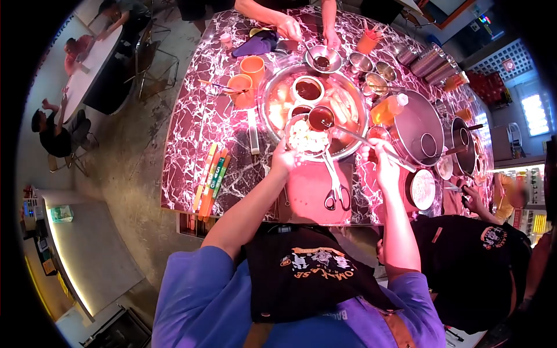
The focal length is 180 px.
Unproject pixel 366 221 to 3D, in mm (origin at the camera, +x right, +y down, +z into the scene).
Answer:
(320, 168, 656)

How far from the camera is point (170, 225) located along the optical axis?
1.35 metres

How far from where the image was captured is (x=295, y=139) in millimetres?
562

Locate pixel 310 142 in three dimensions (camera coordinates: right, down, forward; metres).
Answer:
(0.077, -0.119, 0.558)

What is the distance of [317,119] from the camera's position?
51.5 centimetres

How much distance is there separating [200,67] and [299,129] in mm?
558

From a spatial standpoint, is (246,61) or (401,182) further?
(401,182)

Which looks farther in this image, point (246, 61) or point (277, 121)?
point (277, 121)

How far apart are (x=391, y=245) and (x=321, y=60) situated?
652 millimetres

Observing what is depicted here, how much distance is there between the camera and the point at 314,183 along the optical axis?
63.3 cm

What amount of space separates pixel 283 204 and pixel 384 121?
0.54m

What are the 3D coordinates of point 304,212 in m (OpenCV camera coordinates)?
(0.064, 0.114, 0.625)

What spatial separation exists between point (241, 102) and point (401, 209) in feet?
1.94

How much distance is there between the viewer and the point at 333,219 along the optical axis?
24.97 inches

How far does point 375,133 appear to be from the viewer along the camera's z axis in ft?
2.16

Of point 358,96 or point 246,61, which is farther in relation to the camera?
point 358,96

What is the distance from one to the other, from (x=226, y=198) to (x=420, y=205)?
0.83m

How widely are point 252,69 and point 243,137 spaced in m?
0.25

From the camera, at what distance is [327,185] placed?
0.63 m

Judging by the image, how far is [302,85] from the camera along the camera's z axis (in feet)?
2.22

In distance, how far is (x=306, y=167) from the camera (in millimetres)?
634
